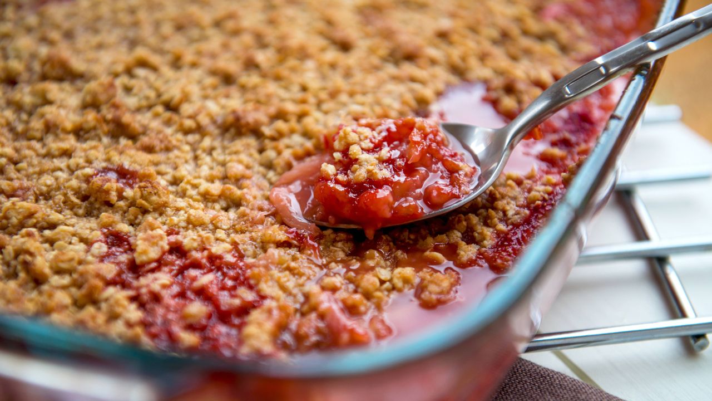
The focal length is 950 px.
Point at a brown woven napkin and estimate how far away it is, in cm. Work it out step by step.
Location: (545, 385)
Opposite edges: (504, 381), (619, 398)
Size in the image = √((619 − 504)² + (398 − 381)²) = 116 px
Real size ≈ 3.8 cm
Depth = focal length × real size / size in the image = 950 × 3.8 / 116 = 31.1 cm
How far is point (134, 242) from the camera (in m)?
0.313
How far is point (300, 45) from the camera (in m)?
0.397
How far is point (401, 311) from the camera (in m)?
0.304
